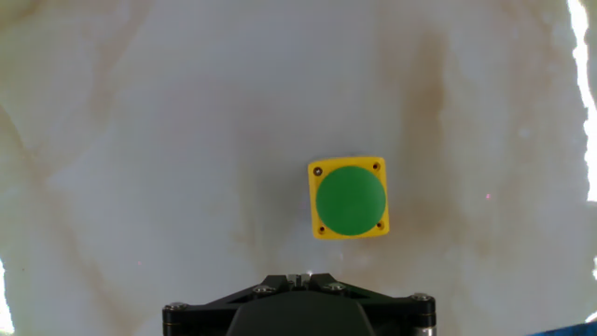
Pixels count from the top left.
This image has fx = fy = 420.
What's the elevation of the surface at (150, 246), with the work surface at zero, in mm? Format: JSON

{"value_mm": 0}

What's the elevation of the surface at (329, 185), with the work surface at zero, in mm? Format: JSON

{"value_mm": 75}

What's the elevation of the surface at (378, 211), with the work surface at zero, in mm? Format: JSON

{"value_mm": 78}

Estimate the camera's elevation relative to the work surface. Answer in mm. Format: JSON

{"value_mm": 431}

